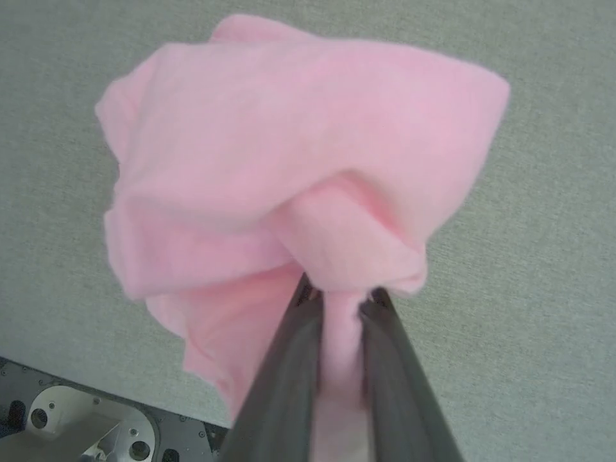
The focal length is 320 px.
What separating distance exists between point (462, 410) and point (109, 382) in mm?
219

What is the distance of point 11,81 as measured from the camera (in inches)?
7.66

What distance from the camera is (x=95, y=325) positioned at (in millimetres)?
199

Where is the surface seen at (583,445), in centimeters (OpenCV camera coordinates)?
(18.5, 14.5, 19.4)

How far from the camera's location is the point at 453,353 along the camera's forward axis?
0.623 ft

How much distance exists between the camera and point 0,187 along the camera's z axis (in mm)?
197

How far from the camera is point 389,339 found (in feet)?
0.232

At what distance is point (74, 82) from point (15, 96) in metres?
0.039

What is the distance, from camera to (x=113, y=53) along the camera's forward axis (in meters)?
0.192

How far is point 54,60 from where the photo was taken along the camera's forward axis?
0.193 m

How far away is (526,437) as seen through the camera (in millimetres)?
191

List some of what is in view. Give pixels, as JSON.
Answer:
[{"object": "garment", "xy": [276, 167]}]

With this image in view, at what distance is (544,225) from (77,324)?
0.297 m

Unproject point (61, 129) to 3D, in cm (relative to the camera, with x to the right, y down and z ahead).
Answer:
(-14.7, -6.0, 19.4)

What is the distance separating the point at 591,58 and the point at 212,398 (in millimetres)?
329
